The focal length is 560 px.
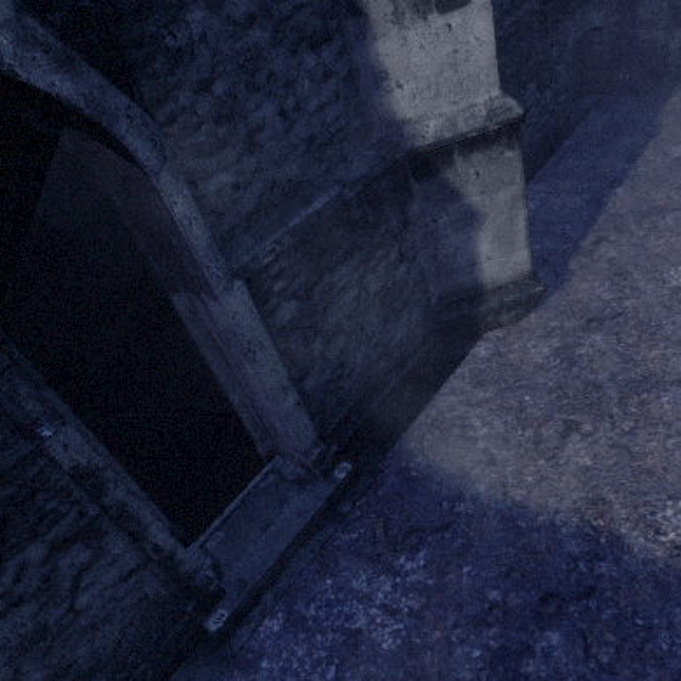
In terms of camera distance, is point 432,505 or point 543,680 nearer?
point 543,680

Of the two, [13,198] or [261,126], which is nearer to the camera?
[13,198]

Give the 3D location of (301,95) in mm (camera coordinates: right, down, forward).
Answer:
(-299, -1977, 4654)

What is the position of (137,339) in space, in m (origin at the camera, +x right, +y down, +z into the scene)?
(-1.55, 0.01, 4.43)

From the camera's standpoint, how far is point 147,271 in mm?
4367

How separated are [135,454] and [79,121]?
252 cm

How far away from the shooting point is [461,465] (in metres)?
5.28

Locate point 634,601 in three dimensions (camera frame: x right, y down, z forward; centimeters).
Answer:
(217, 193, 389)

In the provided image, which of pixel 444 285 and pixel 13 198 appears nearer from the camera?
pixel 13 198

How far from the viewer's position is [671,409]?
5.03 m

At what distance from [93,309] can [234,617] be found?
2.73 meters

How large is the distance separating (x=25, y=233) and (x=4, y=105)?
74cm

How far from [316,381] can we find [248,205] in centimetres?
167

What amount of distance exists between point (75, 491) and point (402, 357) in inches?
137

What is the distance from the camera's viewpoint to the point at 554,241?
7.64m

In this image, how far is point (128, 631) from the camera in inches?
169

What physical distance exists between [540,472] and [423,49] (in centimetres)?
392

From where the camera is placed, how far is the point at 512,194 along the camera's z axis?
5.79 meters

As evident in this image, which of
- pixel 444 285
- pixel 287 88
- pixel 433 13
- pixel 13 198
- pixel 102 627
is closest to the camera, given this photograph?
pixel 13 198

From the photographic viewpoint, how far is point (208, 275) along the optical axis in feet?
13.4

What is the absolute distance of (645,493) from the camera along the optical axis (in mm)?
4490

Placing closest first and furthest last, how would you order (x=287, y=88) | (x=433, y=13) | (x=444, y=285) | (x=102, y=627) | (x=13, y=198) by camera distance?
(x=13, y=198) < (x=102, y=627) < (x=287, y=88) < (x=433, y=13) < (x=444, y=285)

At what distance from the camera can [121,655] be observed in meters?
4.29
